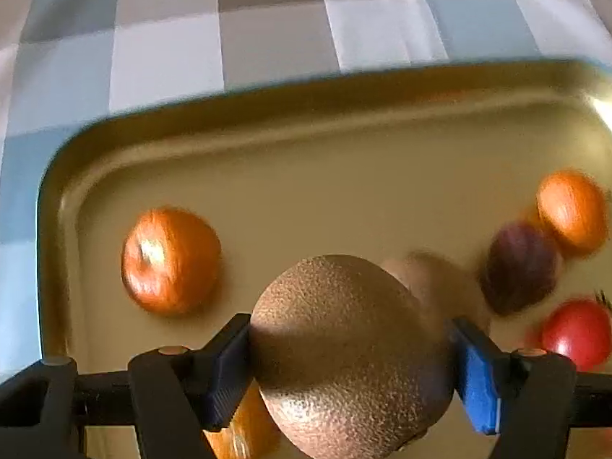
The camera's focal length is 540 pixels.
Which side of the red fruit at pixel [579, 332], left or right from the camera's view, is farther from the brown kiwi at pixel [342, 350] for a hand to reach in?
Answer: right
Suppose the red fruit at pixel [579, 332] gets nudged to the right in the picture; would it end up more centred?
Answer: no
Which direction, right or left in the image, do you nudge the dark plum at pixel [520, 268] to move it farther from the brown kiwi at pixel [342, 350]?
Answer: right
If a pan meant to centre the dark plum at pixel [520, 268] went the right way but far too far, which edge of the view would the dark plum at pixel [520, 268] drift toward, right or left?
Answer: left
